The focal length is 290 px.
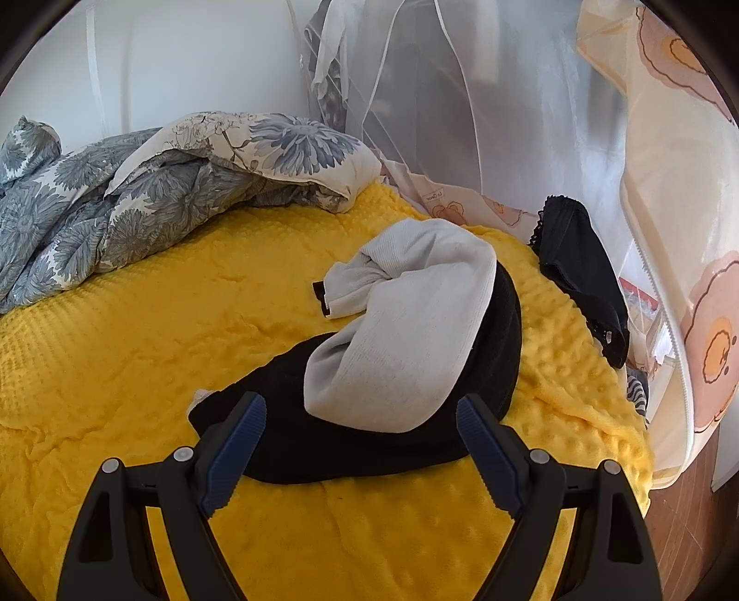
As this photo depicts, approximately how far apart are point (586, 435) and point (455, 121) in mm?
605

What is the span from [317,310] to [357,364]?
0.155 m

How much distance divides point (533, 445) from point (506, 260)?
0.233m

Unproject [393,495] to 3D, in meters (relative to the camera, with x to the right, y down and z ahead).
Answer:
(0.017, 0.095, 0.131)

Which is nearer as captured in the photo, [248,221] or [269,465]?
[269,465]

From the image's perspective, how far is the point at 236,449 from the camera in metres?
0.079

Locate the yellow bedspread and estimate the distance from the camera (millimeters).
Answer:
(139, 347), 224 millimeters

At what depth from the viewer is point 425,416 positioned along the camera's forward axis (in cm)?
12.5

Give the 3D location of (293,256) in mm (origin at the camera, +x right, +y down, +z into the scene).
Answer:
(-89, -83, 361)

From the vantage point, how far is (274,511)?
128 millimetres

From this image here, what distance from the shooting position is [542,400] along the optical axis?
15.9cm

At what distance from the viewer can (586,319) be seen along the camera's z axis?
228 millimetres

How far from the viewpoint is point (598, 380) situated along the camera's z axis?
0.171m

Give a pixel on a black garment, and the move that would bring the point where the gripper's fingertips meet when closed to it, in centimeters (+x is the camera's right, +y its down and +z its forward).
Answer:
(324,444), offset (-2.2, 3.2, 1.5)

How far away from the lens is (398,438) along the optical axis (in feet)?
0.450

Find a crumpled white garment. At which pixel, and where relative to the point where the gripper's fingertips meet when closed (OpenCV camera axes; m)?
(407, 324), offset (0.020, -0.034, 0.003)

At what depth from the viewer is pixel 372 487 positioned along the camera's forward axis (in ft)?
0.449

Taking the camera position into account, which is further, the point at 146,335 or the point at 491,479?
the point at 146,335

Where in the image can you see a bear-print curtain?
(684, 231)

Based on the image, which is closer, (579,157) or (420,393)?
(420,393)

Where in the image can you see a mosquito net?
(462, 116)

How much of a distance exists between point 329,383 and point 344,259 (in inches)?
9.17
